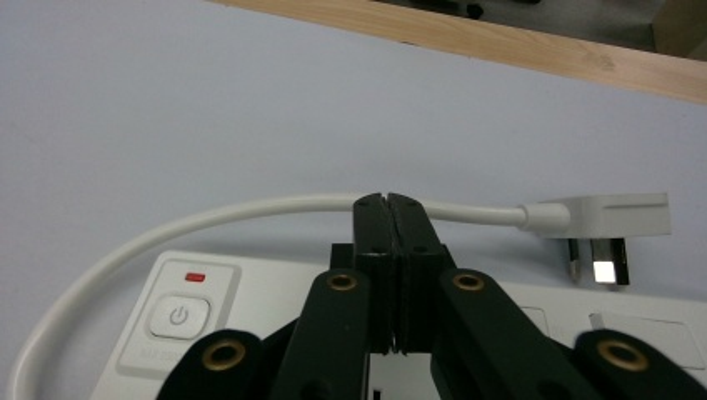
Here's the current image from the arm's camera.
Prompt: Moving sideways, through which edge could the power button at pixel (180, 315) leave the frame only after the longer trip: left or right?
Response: right

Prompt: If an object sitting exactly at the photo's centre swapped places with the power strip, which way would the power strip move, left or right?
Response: right

